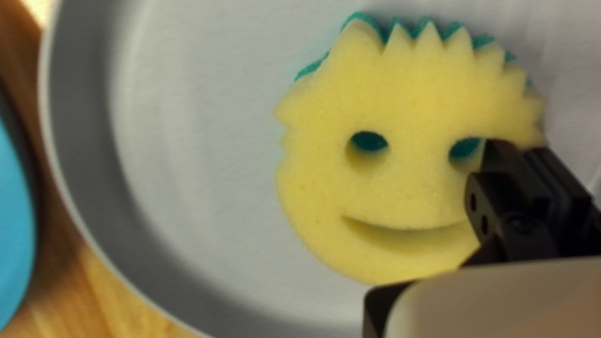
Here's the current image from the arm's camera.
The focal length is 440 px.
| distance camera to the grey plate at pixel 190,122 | 19 cm |
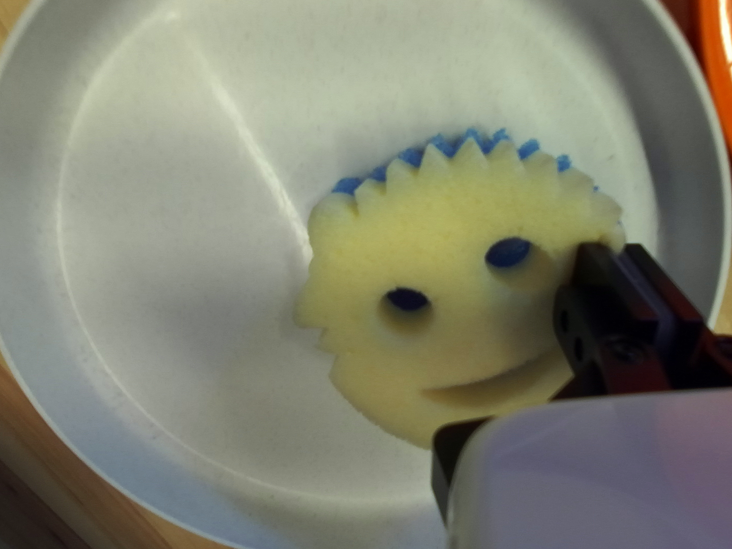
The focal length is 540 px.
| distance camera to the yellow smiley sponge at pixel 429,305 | 17 cm |
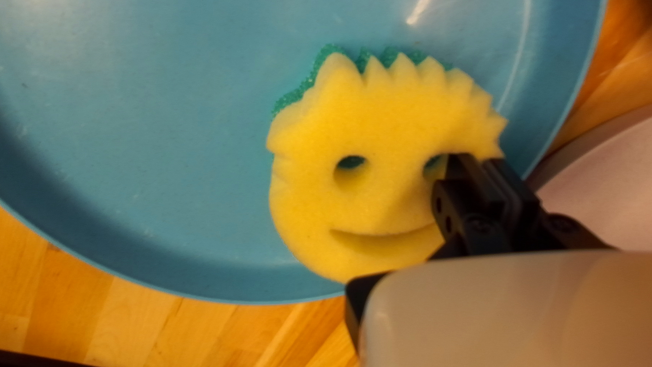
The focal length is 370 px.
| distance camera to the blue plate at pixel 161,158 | 17 cm |
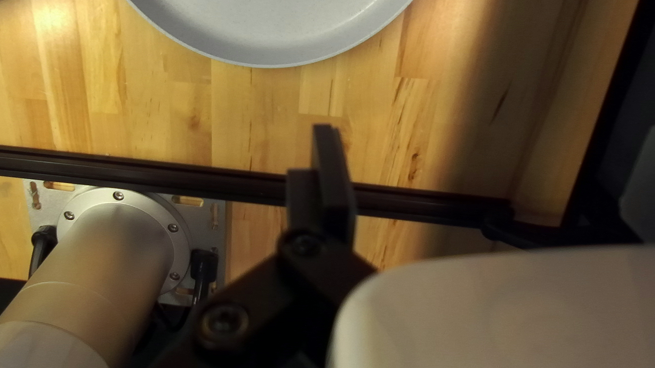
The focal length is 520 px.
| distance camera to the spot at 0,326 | 32 cm |
